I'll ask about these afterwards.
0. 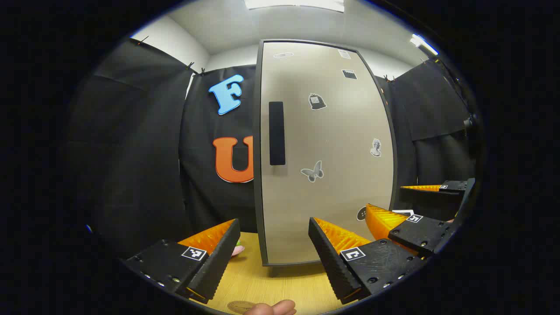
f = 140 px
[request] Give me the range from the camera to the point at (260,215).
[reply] 290 millimetres
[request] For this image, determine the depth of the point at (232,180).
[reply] 856 millimetres
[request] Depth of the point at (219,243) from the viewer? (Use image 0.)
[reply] 84 millimetres
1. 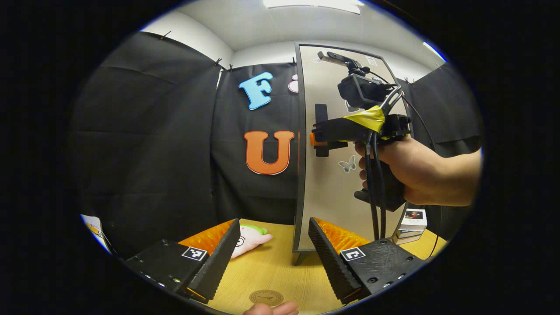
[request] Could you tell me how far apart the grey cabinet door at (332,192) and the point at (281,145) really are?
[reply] 639 millimetres
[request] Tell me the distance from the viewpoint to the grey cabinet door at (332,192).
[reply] 337 millimetres
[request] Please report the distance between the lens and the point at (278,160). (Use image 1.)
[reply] 925 millimetres
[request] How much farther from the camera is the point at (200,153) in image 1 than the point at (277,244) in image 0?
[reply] 568 millimetres
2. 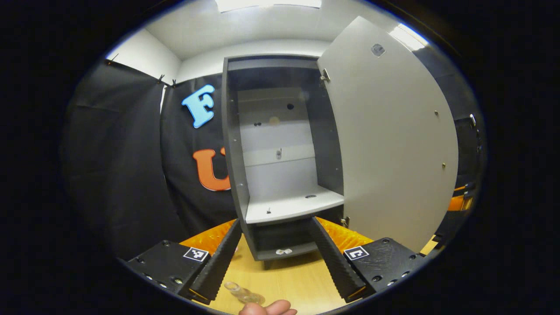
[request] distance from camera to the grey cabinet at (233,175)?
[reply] 335 millimetres
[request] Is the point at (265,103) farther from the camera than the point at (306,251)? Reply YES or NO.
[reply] YES
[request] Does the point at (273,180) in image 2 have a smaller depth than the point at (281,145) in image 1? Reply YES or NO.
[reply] YES
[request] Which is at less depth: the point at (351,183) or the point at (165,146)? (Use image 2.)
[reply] the point at (351,183)
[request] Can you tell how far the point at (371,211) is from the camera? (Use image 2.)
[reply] 284 millimetres
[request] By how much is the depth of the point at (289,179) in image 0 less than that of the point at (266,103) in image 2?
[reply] 265 millimetres
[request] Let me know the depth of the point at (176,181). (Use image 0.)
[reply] 734 millimetres
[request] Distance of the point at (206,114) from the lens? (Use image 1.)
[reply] 922 millimetres
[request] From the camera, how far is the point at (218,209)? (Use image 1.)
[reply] 962 millimetres
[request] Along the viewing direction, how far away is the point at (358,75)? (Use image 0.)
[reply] 323 millimetres
